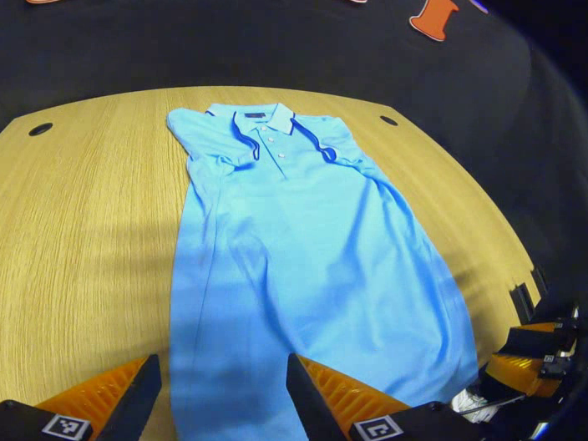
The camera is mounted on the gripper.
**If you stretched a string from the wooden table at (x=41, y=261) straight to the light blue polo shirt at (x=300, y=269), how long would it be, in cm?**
28.0 centimetres

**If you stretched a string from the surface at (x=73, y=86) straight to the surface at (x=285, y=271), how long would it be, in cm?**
66.0 centimetres

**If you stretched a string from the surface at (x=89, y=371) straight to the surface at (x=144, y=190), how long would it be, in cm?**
24.2 centimetres

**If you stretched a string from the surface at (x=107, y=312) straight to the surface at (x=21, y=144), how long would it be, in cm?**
46.9 centimetres

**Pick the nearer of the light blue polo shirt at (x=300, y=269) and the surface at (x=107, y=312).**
The surface at (x=107, y=312)

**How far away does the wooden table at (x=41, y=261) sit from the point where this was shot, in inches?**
7.2 inches

